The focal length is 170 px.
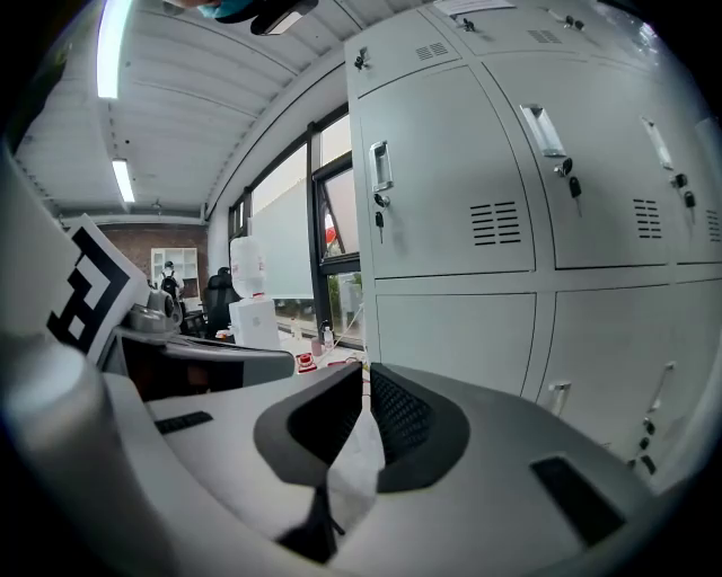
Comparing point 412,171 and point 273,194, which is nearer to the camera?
point 412,171

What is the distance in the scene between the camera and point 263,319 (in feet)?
3.653

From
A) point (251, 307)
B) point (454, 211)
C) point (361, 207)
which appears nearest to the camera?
point (454, 211)

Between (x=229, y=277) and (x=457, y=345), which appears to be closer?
(x=457, y=345)

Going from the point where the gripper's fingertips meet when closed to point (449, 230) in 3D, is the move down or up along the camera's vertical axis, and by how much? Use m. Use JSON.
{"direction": "up", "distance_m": 0.133}

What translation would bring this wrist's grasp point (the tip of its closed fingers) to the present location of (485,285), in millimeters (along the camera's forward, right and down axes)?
(111, 184, -48)

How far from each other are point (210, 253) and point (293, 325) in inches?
124.05

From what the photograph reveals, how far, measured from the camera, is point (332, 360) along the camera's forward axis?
111.1 centimetres

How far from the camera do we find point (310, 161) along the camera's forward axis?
1356mm

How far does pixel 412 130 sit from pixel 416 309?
0.329 m

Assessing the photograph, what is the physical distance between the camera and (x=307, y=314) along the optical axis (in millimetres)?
1640

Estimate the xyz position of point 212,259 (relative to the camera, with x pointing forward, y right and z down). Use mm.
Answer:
(2820, -3134, -470)

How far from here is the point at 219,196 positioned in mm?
2427

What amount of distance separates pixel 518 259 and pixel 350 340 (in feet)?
4.244

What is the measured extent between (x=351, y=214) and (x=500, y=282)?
1.249 meters

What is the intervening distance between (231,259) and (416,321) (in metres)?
1.354

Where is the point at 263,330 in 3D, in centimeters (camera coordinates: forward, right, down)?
(110.9, -73.3, 35.2)

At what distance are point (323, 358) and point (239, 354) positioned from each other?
3.845 feet

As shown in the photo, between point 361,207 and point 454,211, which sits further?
point 361,207

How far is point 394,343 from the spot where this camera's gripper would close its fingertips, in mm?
222

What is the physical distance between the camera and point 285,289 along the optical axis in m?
1.808

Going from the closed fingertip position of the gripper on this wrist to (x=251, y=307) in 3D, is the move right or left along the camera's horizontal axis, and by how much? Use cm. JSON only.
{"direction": "left", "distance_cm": 77.9}

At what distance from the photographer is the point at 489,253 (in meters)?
0.211

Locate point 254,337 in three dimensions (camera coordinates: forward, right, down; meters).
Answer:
(1.057, -0.781, 0.392)

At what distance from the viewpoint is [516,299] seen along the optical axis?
194 millimetres

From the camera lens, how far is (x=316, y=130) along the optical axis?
1.372 m

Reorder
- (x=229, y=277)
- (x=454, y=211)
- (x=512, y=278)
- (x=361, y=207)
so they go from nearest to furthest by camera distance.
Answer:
(x=512, y=278) → (x=454, y=211) → (x=361, y=207) → (x=229, y=277)
